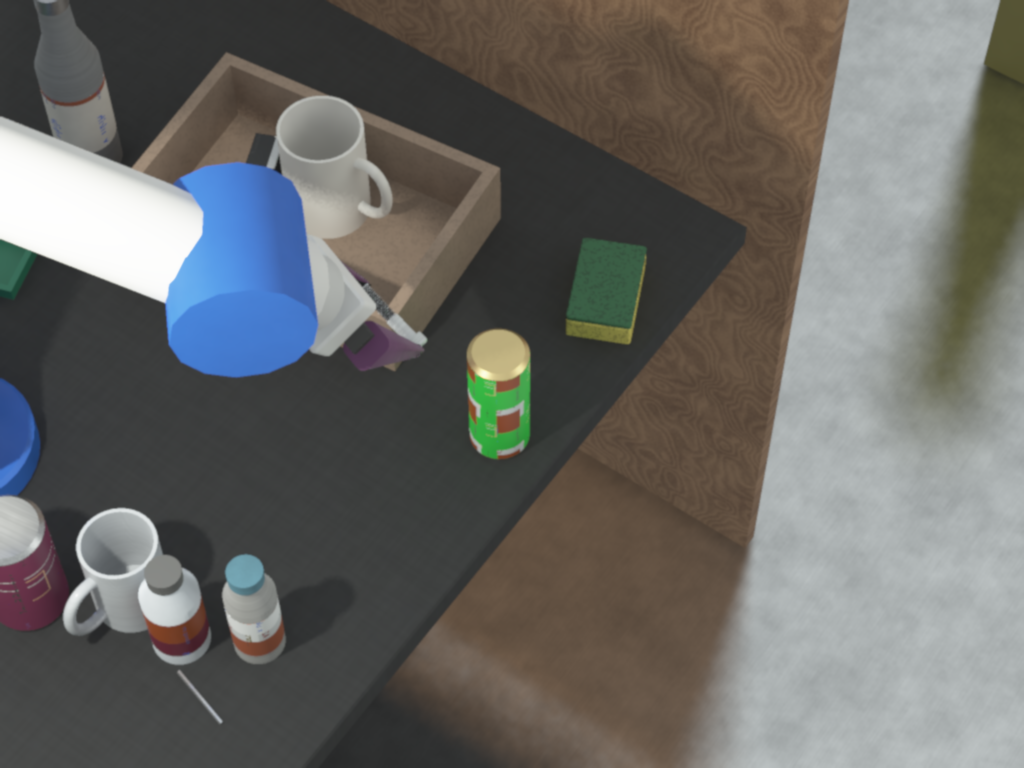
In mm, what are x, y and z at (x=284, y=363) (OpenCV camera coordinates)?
(-169, -15, 1627)

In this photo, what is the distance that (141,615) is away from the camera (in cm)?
182.8

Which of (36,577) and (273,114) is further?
(273,114)

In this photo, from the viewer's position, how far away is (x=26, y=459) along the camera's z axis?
1.908 meters

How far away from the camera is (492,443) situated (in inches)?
75.44

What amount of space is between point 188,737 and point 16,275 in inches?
19.69

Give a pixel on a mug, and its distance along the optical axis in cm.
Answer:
(333,180), 200.4 cm

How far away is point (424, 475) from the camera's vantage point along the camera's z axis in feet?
6.342

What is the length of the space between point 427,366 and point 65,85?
1.373 feet

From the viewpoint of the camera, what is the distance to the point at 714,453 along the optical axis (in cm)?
264.5

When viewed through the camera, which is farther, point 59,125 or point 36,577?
point 59,125

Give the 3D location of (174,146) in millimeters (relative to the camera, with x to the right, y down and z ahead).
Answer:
(-318, -223, 2063)

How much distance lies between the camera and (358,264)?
6.749ft

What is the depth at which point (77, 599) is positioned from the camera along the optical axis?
1.776 meters

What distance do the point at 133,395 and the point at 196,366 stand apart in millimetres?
385

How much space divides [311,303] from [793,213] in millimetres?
760

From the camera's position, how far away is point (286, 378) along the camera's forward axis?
1.990m

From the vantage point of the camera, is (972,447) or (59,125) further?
(972,447)
